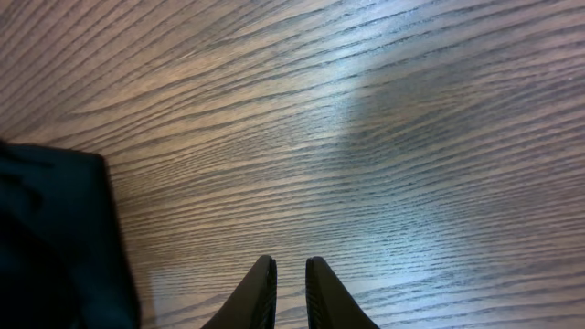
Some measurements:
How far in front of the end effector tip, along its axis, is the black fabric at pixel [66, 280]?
Close to 9.5 cm.
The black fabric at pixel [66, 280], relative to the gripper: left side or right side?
I'm going with left.
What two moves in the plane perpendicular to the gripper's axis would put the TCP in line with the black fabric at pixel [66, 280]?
It's 17.2 cm to the left and 10.4 cm down.
